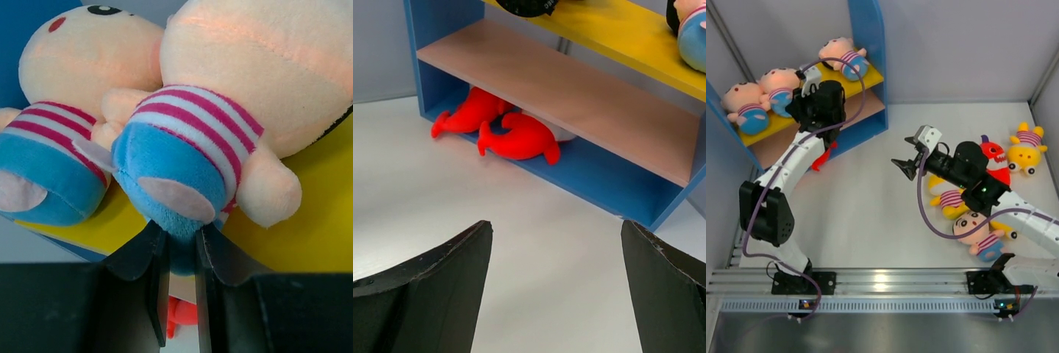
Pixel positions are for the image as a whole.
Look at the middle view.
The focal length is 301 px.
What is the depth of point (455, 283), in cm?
9.7
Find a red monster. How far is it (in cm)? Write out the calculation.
Pixel: (513, 129)
Endpoints: (479, 131), (556, 141)
Apparent span = sqrt((556 - 479)^2 + (141 - 131)^2) = 78 px
Real span ≈ 14.1 cm
Depth = focal length * real span / apparent span = 301 * 14.1 / 78 = 54.4 cm
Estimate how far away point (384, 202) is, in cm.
46.2
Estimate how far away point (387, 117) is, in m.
0.573
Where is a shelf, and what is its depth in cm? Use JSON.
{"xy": [625, 180], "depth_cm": 60.6}
